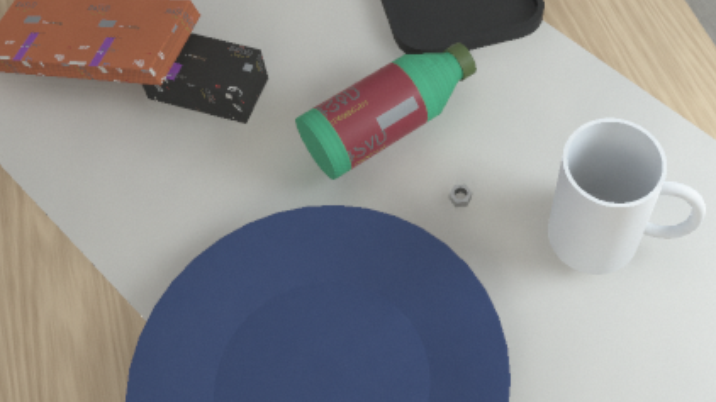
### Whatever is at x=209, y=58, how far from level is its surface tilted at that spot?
about 0°

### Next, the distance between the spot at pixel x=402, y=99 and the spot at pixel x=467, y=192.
about 90 millimetres

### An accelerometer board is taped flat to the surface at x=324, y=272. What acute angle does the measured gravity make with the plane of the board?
about 73°

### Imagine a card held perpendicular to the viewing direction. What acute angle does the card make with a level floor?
about 29°

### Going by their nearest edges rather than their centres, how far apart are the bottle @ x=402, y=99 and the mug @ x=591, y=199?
about 119 millimetres

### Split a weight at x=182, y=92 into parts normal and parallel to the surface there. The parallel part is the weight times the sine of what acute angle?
about 90°

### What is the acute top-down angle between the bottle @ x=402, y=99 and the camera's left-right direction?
about 34°

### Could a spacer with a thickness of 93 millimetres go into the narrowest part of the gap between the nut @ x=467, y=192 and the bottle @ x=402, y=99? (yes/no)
no

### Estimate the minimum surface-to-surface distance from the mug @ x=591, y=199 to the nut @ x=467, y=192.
about 64 millimetres

